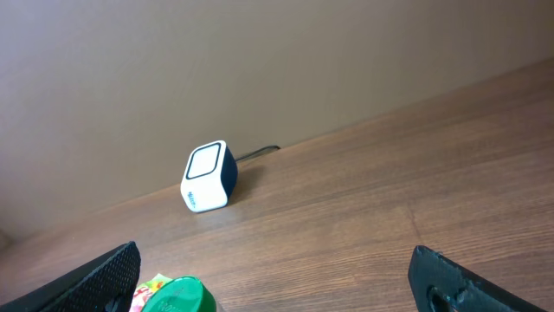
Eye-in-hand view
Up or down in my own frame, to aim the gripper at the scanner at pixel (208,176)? down
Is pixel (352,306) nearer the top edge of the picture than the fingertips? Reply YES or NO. NO
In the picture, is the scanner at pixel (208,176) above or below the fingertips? above
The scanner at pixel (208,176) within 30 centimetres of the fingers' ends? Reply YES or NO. NO
